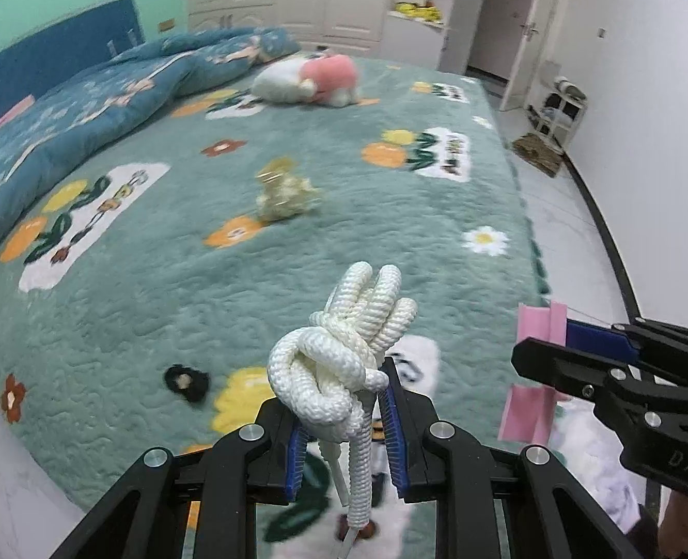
Q1. From this vantage point, how far off is the crumpled yellowish paper ball (cm)? Return JSON.
A1. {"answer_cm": 37.4}

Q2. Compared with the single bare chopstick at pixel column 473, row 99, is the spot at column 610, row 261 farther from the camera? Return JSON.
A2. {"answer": null}

